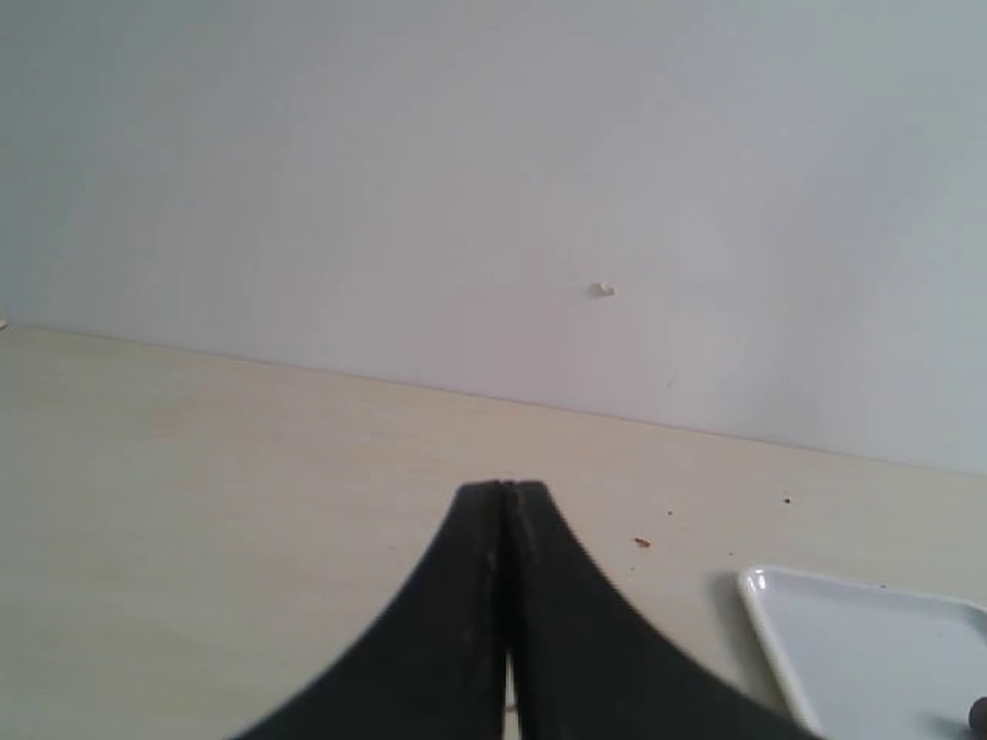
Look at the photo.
### What's the forward offset of the white tray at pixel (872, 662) from the fingertips along the tool axis (centimetres)? Roughly is fine.
It's 26 cm.

### Which side would I find the white tray on relative to my fingers, left or right?
Should be right.

